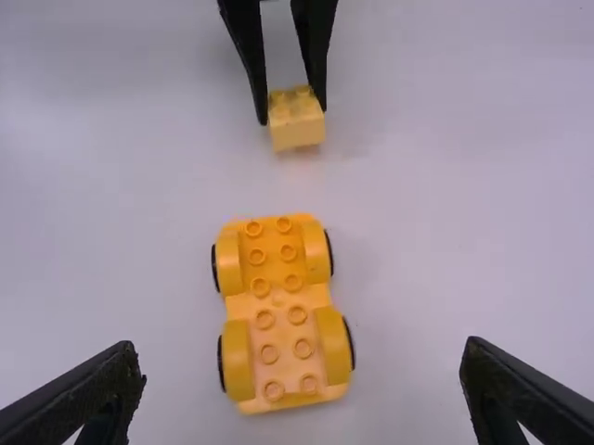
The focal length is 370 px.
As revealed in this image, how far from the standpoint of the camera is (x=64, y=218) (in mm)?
218

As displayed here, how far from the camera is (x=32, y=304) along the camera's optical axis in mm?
194

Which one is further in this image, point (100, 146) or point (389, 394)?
point (100, 146)

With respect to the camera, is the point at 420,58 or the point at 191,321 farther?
the point at 420,58

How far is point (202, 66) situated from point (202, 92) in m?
0.029

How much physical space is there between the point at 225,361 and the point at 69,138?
197mm

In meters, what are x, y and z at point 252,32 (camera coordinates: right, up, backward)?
(-0.024, 0.102, -0.191)

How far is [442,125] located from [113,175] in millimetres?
226

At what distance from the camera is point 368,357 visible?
7.25 inches

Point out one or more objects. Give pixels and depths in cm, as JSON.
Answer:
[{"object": "fenders", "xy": [238, 361], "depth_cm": 15.0}]

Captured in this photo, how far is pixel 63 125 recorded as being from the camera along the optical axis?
25.2 cm

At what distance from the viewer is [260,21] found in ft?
0.624

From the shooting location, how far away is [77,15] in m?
0.309

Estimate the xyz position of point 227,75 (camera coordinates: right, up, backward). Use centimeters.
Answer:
(-5.4, 11.6, -27.8)

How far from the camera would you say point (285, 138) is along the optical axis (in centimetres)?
21.9

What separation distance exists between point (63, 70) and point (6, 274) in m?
0.167

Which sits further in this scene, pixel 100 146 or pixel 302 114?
pixel 100 146

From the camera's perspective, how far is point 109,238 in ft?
0.697
